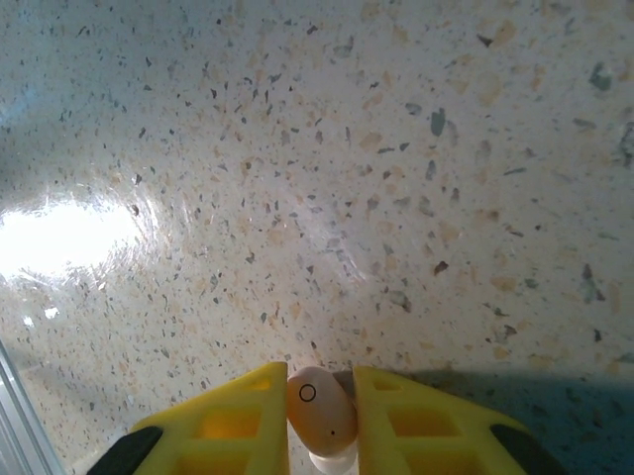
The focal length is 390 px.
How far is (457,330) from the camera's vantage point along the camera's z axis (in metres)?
0.081

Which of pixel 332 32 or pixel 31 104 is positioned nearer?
pixel 332 32

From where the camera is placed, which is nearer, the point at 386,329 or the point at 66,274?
the point at 386,329

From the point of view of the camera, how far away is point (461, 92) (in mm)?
73

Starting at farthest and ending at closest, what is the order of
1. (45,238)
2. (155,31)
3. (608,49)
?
(45,238), (155,31), (608,49)

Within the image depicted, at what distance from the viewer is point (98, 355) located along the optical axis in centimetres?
16.7

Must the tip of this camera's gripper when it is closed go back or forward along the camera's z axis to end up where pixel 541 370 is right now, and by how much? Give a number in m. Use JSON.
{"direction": "back", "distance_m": 0.019}

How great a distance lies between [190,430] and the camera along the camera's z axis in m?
0.063

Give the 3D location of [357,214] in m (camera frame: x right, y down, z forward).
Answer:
(0.009, -0.006, 0.090)

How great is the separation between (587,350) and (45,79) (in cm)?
20.1

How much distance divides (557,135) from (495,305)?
1.30 inches

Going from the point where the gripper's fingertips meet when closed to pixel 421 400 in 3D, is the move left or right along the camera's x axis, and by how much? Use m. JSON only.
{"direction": "right", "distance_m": 0.018}

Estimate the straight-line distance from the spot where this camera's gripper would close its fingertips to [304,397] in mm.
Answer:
8

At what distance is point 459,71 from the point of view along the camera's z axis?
73 mm

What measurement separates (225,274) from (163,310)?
0.118 feet

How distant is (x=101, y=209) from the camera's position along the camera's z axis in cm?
14.8

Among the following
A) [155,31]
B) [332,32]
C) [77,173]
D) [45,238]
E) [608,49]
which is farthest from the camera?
[45,238]

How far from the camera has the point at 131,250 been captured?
141 millimetres

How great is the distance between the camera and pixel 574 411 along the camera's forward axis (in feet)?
0.234

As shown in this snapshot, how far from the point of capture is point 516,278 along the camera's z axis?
0.073 m

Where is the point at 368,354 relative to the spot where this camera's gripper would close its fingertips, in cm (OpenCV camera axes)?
(1.1, -0.7, 0.1)

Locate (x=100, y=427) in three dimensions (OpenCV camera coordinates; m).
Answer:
(-0.100, 0.086, 0.177)

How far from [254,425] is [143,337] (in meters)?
0.093

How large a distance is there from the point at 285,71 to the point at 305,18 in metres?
0.012

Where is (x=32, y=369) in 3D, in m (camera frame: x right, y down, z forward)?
(-0.156, 0.070, 0.210)

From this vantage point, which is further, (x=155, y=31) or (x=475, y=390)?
(x=155, y=31)
